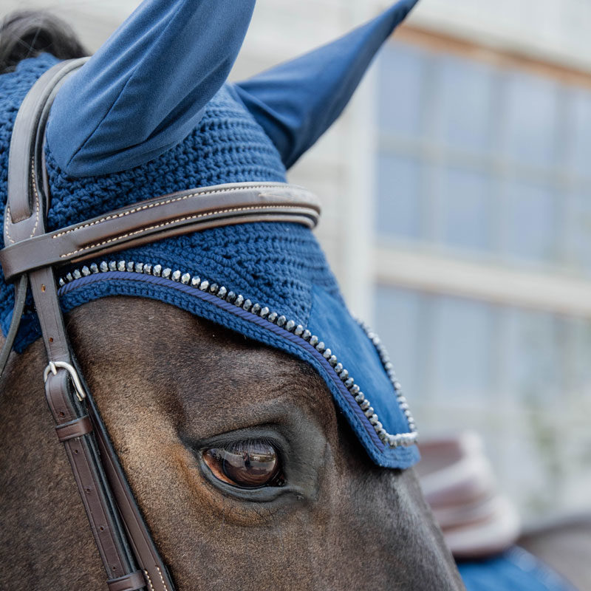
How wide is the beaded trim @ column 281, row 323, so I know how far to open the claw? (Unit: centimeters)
0.5 centimeters

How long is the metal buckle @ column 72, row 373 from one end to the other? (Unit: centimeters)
Maybe 2.4 centimeters.

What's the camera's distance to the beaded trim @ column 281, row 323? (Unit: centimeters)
It's about 61.6 centimeters away.

